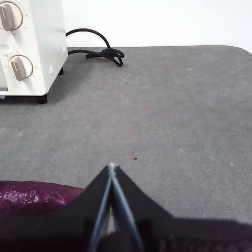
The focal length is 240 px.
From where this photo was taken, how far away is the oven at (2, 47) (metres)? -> About 0.352 metres.
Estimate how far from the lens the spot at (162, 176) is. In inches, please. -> I'd say 11.6 inches.
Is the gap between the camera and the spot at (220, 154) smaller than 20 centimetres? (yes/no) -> no
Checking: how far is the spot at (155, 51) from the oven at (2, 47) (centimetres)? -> They're about 47.1 centimetres apart.
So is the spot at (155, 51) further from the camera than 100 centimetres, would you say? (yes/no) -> no
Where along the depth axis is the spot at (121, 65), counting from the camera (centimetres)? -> Somewhere near 61.0 centimetres.
